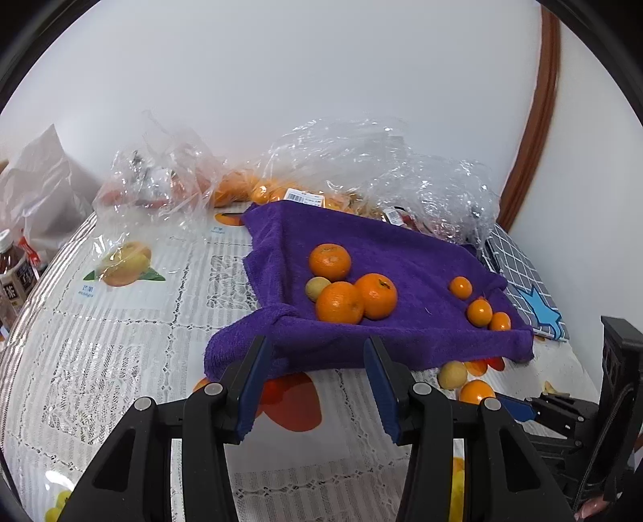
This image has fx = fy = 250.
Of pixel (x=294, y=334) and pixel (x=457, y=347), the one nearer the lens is pixel (x=294, y=334).
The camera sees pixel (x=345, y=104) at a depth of 0.376 metres.
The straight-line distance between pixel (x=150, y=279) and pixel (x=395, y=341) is 0.216 metres.
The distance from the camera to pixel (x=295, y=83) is 0.332 metres.
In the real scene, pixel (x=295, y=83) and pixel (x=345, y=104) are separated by 0.103 metres, point to point.
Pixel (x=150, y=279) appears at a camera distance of 0.189 metres.
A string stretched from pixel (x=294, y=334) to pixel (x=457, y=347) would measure 0.154 metres.
